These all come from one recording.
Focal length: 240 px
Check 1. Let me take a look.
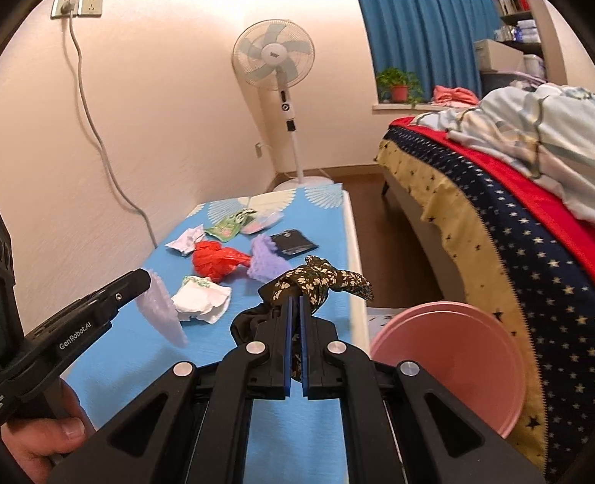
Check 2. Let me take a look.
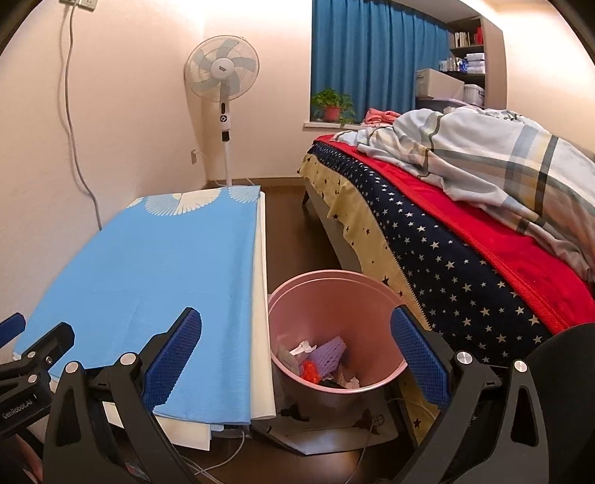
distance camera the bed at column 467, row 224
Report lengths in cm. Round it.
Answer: Its depth is about 28 centimetres.
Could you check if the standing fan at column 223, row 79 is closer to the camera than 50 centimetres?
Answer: nope
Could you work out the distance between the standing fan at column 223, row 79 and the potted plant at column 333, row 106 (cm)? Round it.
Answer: About 99 centimetres.
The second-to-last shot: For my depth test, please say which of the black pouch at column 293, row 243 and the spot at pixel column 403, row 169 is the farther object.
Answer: It would be the spot at pixel column 403, row 169.
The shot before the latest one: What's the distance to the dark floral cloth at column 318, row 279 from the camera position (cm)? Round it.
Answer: Estimated at 16 centimetres.
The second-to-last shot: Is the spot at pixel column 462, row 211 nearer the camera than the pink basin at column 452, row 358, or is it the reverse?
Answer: The pink basin at column 452, row 358 is closer to the camera.
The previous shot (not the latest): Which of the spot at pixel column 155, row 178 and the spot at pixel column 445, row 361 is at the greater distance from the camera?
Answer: The spot at pixel column 155, row 178 is farther.
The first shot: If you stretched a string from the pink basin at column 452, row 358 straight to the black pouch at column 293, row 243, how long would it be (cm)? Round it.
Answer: My estimate is 38 centimetres.
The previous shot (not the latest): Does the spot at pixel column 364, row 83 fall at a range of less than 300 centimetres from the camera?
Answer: yep
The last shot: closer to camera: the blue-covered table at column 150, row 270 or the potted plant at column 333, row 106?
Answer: Going with the blue-covered table.
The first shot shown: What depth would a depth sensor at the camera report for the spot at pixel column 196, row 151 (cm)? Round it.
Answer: Its depth is about 72 centimetres.
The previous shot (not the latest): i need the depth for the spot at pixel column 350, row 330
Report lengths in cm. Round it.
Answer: Roughly 26 centimetres from the viewpoint.
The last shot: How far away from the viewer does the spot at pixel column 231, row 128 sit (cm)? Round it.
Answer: About 152 centimetres from the camera.
